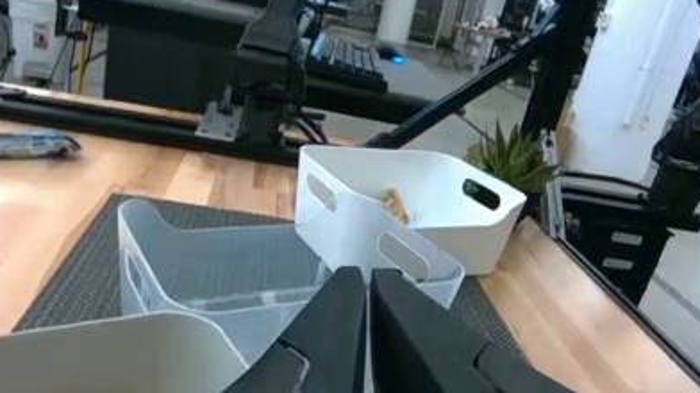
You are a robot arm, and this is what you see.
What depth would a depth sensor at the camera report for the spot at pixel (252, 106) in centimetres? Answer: 74.3 cm
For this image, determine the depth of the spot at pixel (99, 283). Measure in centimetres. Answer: 43.5 cm
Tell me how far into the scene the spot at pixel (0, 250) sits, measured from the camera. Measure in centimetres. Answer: 44.0 cm
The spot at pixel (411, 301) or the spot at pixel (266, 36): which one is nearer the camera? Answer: the spot at pixel (411, 301)
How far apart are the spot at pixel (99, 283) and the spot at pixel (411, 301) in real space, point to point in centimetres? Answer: 40.3 cm
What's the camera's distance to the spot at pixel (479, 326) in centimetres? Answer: 47.9 cm
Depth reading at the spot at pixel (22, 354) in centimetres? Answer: 22.7 cm
